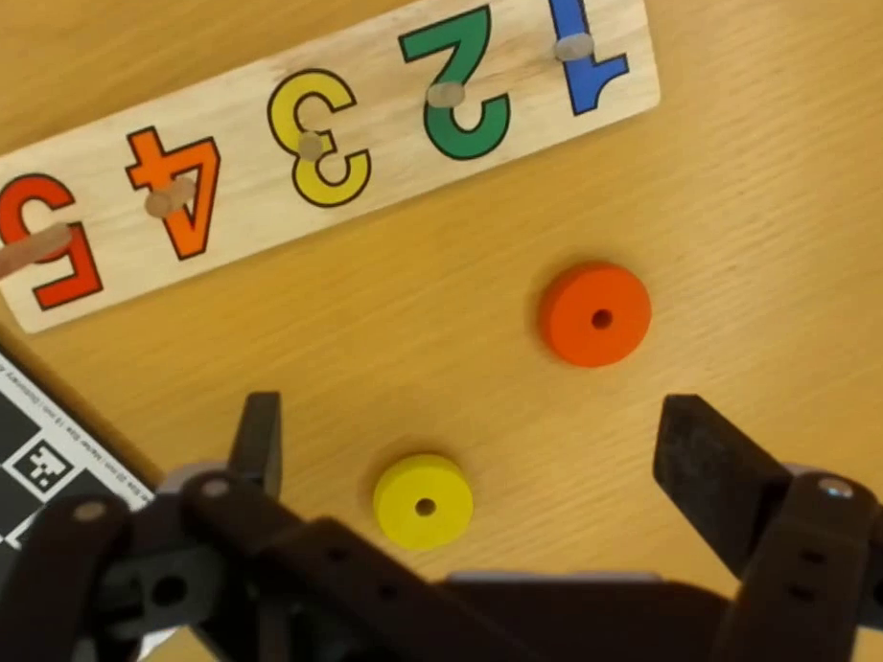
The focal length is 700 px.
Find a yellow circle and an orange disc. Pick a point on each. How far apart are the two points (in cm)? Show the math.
Yellow circle: at (424, 495), depth ≈ 25.6 cm
Orange disc: at (593, 320), depth ≈ 24.4 cm
Gap in the image plane ≈ 8.6 cm
Depth gap = 25.6 - 24.4 = 1.2 cm
Distance = sqrt(gap in the image plane^2 + depth gap^2) = sqrt(8.6^2 + 1.2^2) = 8.7 cm
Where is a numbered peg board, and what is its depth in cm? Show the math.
Position in the image: (338, 88)
Opposite edges: (70, 227), (646, 13)
Apparent size = sqrt((646 - 70)^2 + (227 - 13)^2) = 614 px
True size ≈ 18.5 cm
Depth = focal length * true size / apparent size = 700 * 18.5 / 614 = 21.1 cm
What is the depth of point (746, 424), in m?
0.27
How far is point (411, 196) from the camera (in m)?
0.23
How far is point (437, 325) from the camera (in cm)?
24.7
